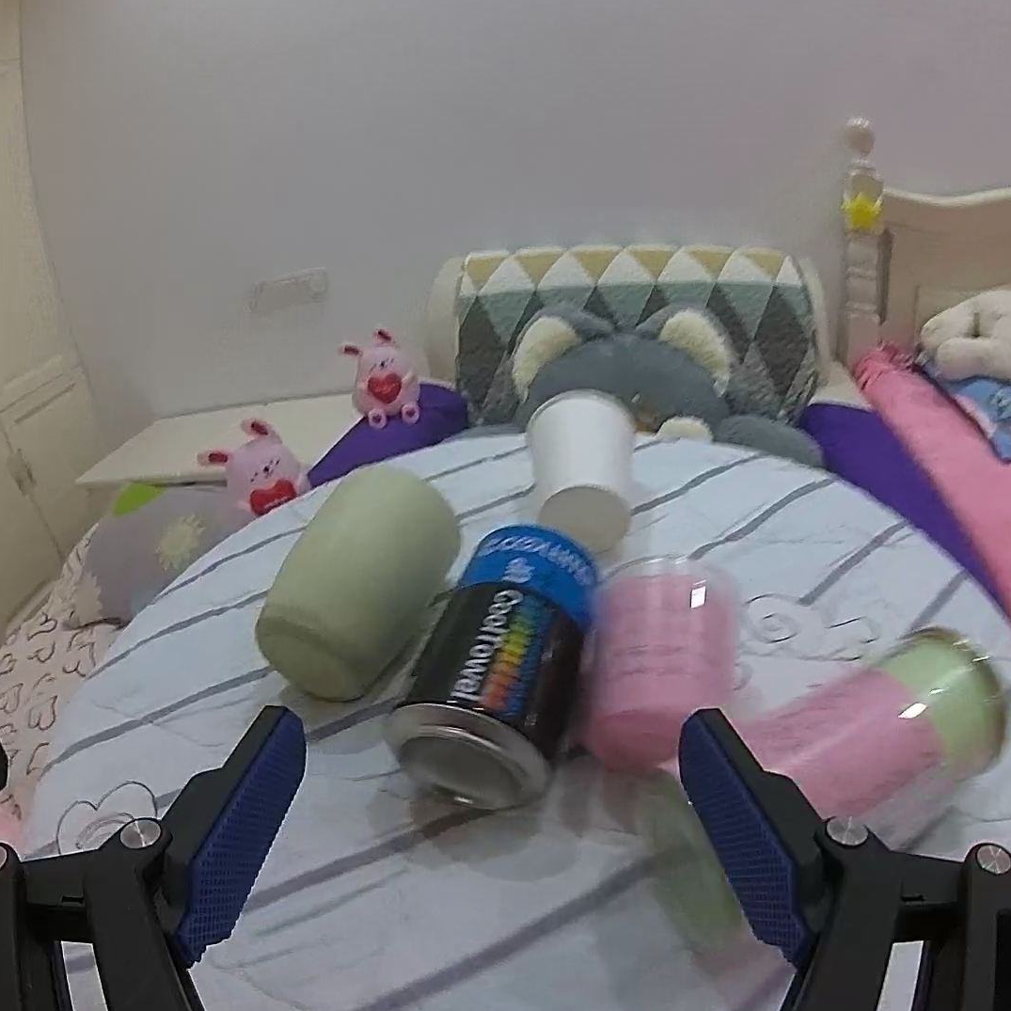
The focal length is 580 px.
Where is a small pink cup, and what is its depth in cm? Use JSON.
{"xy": [669, 615], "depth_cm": 21.0}
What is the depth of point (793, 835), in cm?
7.2
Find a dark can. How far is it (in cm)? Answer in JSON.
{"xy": [476, 729], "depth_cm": 18.5}
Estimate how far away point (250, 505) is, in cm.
62.8
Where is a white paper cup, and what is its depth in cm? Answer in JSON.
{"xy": [580, 436], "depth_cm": 33.5}
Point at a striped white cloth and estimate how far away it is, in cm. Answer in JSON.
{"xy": [434, 971], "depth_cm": 16.0}
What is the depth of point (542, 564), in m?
0.24
